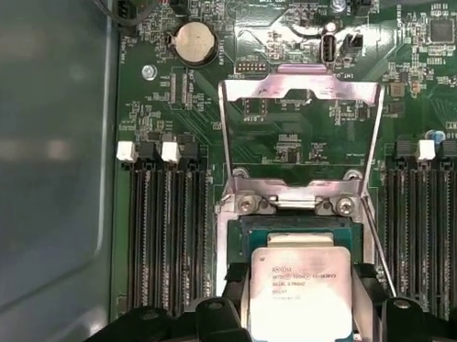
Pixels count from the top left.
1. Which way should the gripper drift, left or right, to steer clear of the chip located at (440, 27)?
left
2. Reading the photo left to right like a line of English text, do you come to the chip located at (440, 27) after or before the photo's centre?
after
